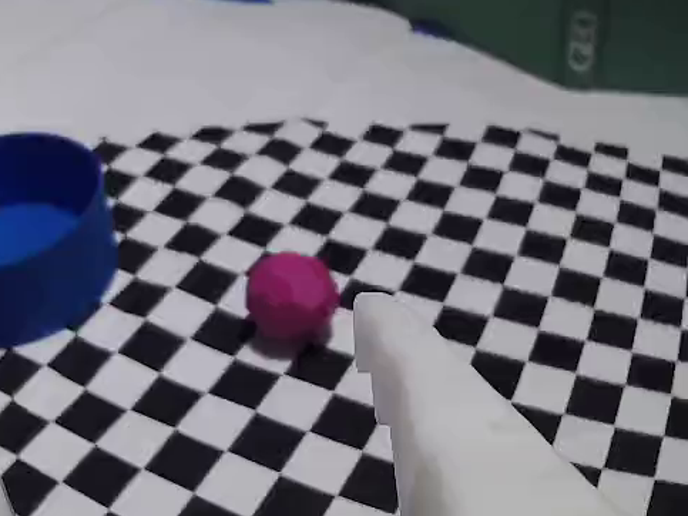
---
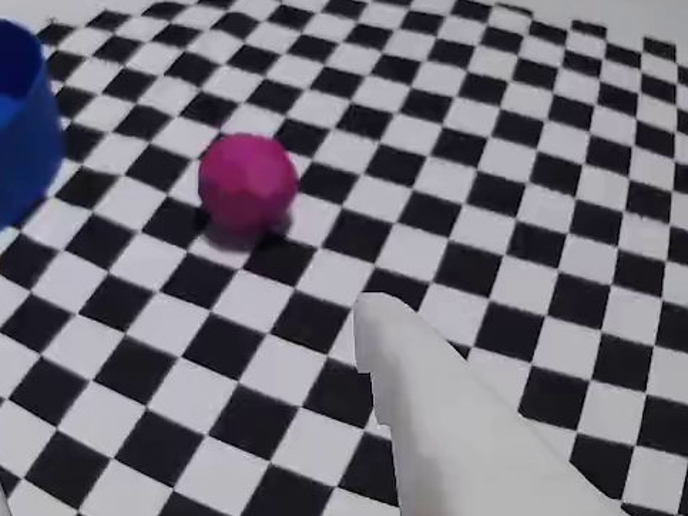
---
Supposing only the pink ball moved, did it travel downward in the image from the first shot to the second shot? no
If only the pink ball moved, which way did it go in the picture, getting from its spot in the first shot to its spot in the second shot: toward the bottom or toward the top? toward the top
